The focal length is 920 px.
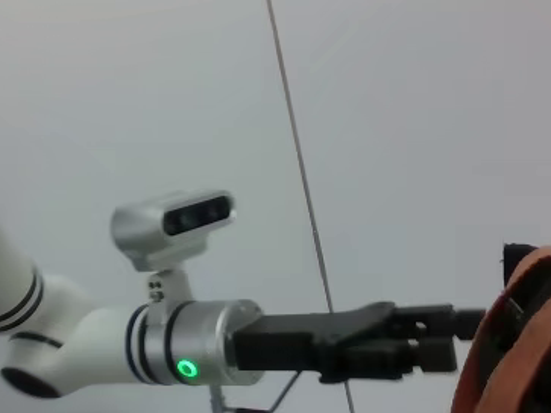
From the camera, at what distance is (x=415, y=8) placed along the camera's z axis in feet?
2.891

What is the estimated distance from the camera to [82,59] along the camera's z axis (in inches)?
32.49

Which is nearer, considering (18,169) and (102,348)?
(102,348)

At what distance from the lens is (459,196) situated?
89.5cm

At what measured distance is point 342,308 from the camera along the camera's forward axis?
0.879 m

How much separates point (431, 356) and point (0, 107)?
0.448 m

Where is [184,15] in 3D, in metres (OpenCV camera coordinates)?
(-0.083, -0.172, 0.839)

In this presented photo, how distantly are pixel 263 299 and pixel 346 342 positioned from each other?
28.6cm

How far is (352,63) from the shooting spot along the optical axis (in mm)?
871

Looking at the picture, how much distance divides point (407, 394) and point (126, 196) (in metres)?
0.340

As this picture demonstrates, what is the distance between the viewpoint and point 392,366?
0.579 m

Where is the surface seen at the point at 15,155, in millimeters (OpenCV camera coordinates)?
(-233, -46, 818)

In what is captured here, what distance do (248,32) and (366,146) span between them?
0.153 meters

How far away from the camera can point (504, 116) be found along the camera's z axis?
0.900 meters

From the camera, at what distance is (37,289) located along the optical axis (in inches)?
25.92

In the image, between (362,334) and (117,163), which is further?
(117,163)

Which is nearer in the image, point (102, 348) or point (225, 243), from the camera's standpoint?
point (102, 348)

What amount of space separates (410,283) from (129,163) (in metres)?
0.292

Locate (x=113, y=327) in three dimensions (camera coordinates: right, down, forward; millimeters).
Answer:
(-115, 86, 644)

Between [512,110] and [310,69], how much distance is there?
20.0cm

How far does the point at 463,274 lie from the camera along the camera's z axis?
2.955 feet
